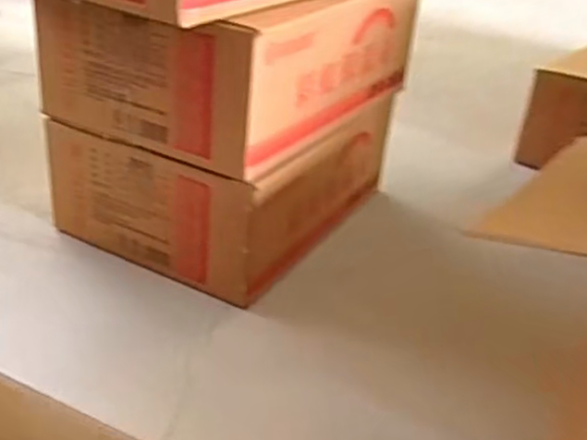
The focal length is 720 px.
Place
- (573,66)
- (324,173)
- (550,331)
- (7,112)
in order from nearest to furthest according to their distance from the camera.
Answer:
(550,331), (324,173), (7,112), (573,66)

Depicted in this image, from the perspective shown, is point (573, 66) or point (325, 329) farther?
point (573, 66)

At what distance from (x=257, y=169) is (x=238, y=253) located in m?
0.18

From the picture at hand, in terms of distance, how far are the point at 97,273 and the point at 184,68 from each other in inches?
18.40

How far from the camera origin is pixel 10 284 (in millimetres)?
1338

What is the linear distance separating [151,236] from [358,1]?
61.7cm

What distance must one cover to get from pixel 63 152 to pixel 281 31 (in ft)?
1.77

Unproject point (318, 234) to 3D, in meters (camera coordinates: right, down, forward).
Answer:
(0.055, 0.033, 1.674)

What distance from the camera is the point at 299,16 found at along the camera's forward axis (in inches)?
50.23

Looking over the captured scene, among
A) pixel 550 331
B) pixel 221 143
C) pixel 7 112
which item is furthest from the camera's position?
pixel 7 112

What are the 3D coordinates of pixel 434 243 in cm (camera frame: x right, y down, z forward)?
(23.5, 4.0, 125.9)

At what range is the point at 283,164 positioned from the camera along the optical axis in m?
1.35

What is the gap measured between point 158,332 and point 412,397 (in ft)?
1.52

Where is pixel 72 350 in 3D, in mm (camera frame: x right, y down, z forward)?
(-390, 232, 1237)

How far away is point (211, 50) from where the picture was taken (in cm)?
119.3

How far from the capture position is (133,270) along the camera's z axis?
1463 millimetres

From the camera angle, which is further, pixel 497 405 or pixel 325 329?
pixel 325 329

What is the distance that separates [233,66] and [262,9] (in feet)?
0.35

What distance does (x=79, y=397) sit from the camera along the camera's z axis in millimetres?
1150

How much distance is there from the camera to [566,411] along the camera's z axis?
112.5cm

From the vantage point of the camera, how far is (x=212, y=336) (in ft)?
4.35

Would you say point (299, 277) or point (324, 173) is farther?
point (324, 173)

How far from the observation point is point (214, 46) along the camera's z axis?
1188 millimetres
